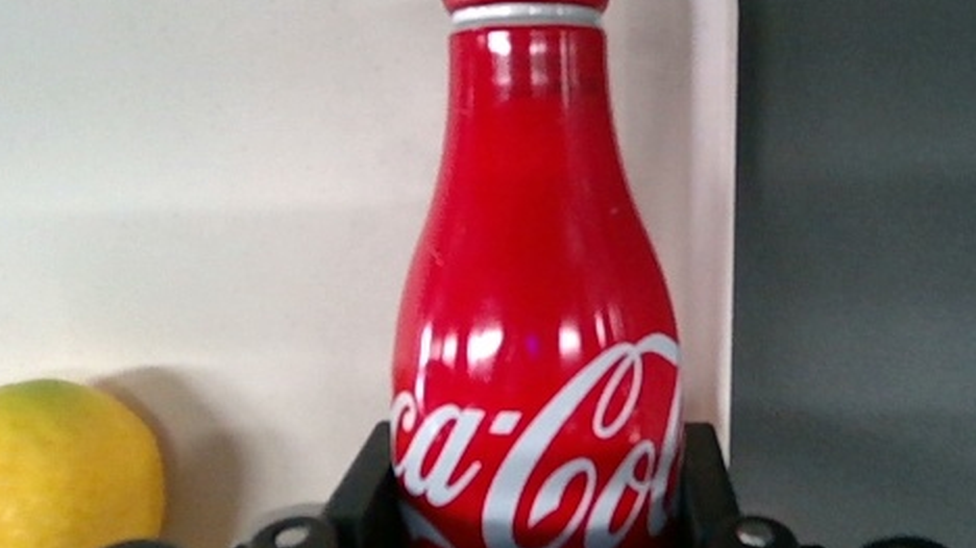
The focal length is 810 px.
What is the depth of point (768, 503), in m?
0.191
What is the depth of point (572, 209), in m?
0.118
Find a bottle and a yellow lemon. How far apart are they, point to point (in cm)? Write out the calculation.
Bottle: pixel (537, 409), depth ≈ 11.1 cm
Yellow lemon: pixel (36, 476), depth ≈ 16.2 cm
Gap across the image ≈ 10.9 cm
Depth gap = 16.2 - 11.1 = 5.1 cm
Distance = √(gap across the image² + depth gap²) = √(10.9² + 5.1²) = 12.0 cm
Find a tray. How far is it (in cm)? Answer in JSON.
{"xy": [180, 61], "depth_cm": 19.5}
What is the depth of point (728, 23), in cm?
18.0
